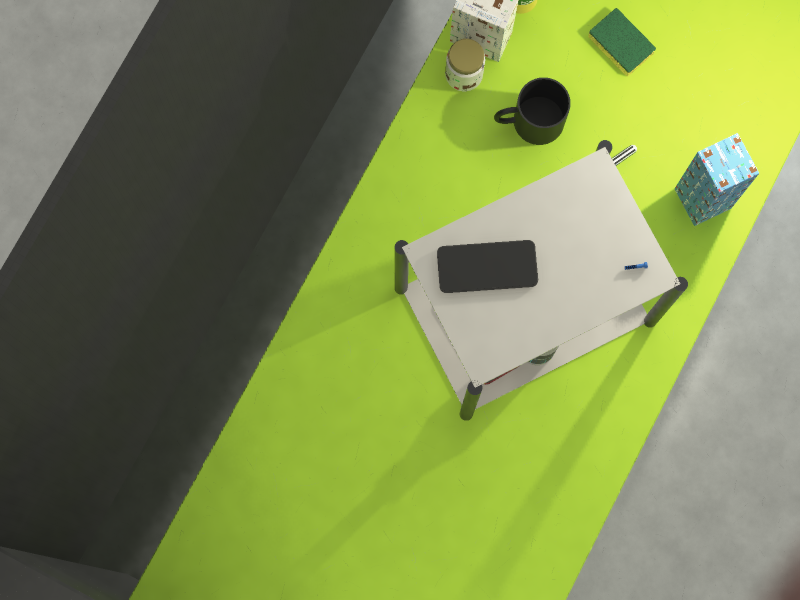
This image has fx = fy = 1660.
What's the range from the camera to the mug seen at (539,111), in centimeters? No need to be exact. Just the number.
280
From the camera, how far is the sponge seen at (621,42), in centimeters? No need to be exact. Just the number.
280
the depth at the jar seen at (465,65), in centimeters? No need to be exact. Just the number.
272
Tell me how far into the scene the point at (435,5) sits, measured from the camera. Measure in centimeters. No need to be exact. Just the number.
371
